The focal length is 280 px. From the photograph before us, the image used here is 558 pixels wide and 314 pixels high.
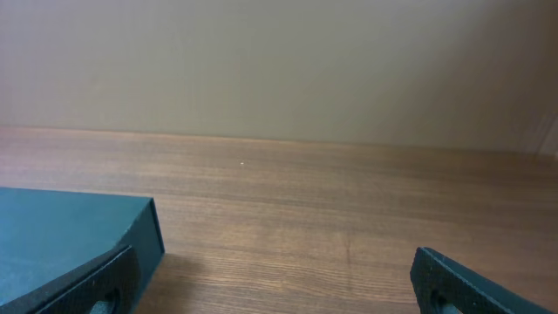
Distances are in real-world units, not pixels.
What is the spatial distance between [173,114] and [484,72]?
64.7 cm

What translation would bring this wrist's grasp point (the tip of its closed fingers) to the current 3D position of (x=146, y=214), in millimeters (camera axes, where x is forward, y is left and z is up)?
(195, 134, -25)

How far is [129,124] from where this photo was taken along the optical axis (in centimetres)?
65.7

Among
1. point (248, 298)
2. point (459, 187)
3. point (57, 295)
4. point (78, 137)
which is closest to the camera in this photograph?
point (57, 295)

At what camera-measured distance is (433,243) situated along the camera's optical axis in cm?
36.4

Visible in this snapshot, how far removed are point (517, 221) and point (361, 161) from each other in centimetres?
25.2

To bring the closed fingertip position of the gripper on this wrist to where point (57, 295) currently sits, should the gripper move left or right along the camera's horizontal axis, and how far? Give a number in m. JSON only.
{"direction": "left", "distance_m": 0.048}

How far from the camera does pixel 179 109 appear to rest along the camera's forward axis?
2.066 ft

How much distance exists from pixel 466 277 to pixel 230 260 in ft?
0.972

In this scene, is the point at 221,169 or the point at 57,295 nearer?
the point at 57,295

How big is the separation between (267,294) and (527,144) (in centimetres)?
65.9

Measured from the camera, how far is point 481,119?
58.9 cm

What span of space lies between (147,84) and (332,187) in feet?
1.462

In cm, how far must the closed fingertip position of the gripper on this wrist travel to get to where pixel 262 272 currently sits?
24.5

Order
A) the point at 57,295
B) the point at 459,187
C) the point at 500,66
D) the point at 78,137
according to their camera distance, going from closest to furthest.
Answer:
1. the point at 57,295
2. the point at 459,187
3. the point at 500,66
4. the point at 78,137

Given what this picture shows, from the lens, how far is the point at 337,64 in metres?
0.558

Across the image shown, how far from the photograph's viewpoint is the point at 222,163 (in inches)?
21.19

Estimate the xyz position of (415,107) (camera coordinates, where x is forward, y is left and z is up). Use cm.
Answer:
(58.8, -29.0, 10.1)

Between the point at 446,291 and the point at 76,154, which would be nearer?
the point at 446,291

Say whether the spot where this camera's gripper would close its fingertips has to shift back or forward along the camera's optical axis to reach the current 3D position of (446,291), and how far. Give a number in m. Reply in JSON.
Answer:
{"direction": "back", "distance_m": 0.018}

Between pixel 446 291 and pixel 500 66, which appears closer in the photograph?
pixel 446 291

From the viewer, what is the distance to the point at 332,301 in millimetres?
289

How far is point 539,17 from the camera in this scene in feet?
1.622

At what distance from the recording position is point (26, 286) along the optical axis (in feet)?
0.666

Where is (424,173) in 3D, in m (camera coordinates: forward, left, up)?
(0.527, -0.277, -0.032)

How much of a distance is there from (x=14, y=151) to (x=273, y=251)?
0.578m

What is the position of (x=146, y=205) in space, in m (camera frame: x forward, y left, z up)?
(0.291, 0.135, -0.051)
